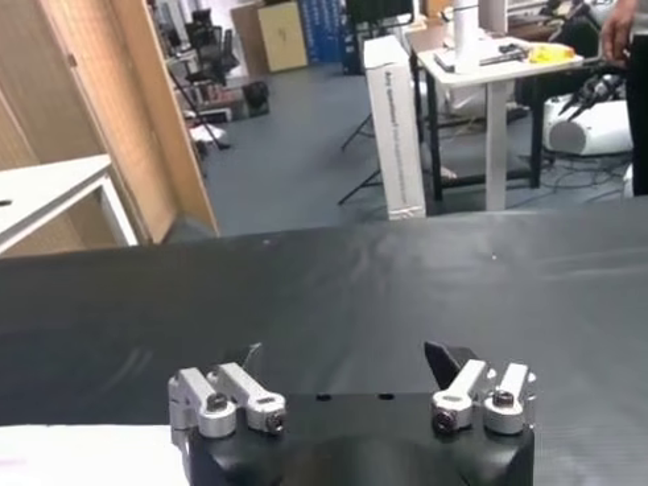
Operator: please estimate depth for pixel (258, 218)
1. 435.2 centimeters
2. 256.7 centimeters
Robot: 2
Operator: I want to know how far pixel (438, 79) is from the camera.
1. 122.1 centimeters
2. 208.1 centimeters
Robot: 1
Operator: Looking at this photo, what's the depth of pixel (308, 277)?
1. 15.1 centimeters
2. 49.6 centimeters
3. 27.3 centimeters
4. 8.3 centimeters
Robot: 2
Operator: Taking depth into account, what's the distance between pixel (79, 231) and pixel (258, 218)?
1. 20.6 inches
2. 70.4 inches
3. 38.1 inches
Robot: 3
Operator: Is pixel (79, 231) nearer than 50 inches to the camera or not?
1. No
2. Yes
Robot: 1
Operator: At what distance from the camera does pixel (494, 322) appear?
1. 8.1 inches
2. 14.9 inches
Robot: 2
